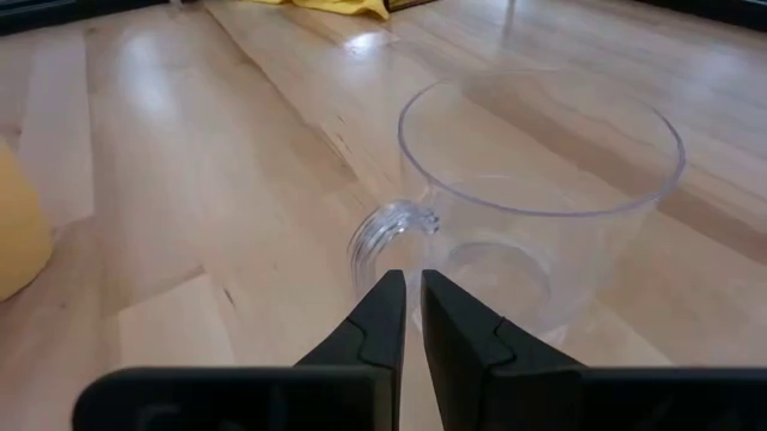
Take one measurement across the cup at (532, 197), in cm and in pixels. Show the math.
True span ≈ 12.5 cm
Endpoints: (401, 164), (639, 225)
Apparent span = √((639 − 401)² + (225 − 164)²) = 246 px
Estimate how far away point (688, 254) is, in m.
0.172
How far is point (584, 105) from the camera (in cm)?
26.6
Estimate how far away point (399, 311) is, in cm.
7.9
